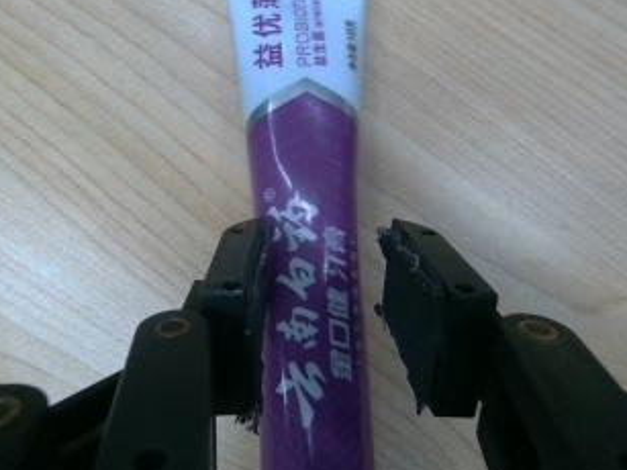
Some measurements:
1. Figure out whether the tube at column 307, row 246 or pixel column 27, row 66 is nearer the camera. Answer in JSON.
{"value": "tube at column 307, row 246"}
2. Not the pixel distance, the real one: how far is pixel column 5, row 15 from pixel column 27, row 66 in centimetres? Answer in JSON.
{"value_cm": 1.9}
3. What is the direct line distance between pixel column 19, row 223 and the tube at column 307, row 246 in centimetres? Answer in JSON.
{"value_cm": 9.1}
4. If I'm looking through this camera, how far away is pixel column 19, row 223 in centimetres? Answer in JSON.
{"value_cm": 13.0}
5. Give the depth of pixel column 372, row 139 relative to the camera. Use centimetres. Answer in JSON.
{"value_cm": 14.2}
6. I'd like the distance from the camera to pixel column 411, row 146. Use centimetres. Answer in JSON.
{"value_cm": 14.3}
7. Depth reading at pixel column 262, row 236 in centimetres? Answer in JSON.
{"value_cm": 10.8}
